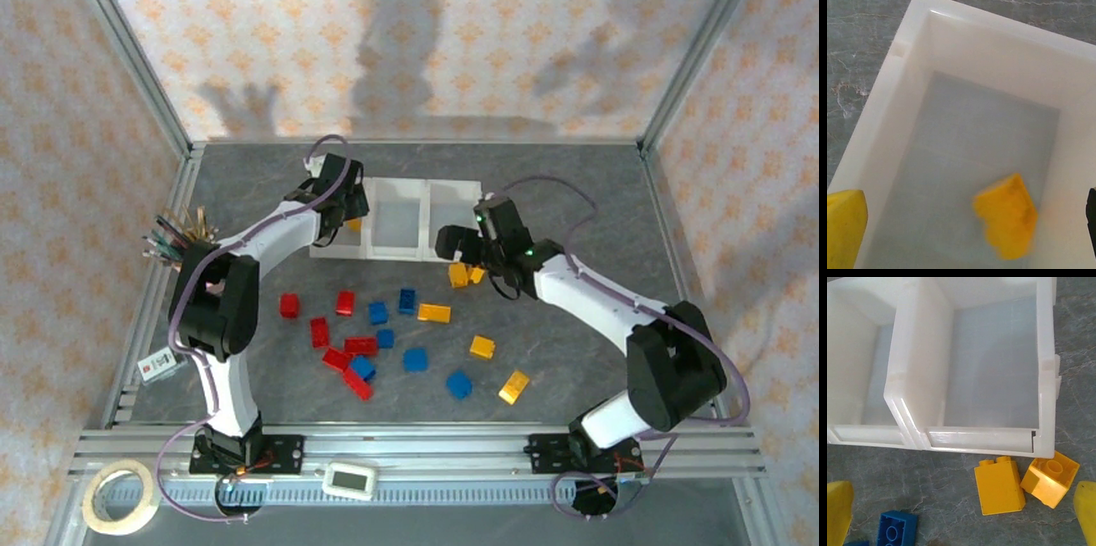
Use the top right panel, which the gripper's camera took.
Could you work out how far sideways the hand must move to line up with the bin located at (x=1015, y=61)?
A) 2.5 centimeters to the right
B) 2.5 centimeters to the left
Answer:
A
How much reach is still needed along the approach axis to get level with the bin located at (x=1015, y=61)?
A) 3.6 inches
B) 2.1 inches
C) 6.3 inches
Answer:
A
